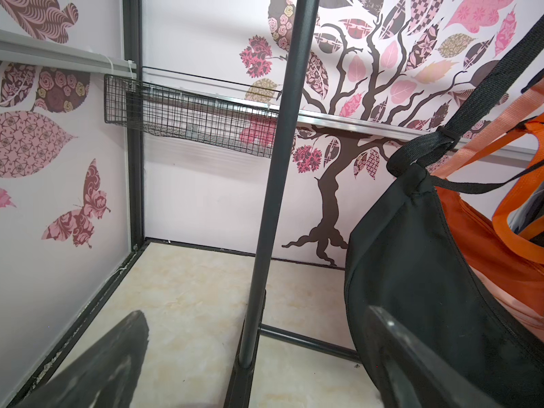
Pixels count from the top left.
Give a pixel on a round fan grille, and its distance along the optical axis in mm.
I can't see the round fan grille here.
